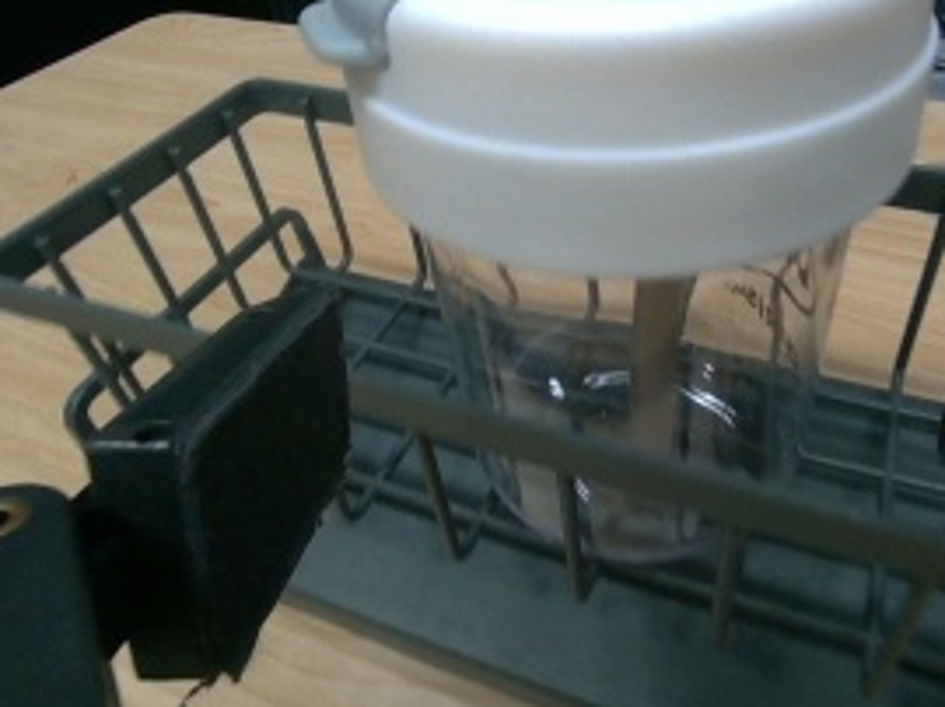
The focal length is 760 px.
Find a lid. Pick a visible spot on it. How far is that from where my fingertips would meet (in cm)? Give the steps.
Where the fingertips would meet: at (629, 341), depth ≈ 11.2 cm
Lid: at (635, 50), depth ≈ 7.7 cm
Ahead = object depth - fingertip depth = 7.7 - 11.2 = -3.5 cm
Right of the fingertips ≈ -0.2 cm
Down from the fingertips ≈ -3.1 cm
Distance = sqrt(ahead^2 + right^2 + down^2) = sqrt((-3.5)^2 + (-0.2)^2 + (-3.1)^2) = 4.7 cm
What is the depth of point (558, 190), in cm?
8.5
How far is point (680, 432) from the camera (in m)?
0.115
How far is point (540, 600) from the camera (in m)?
0.180
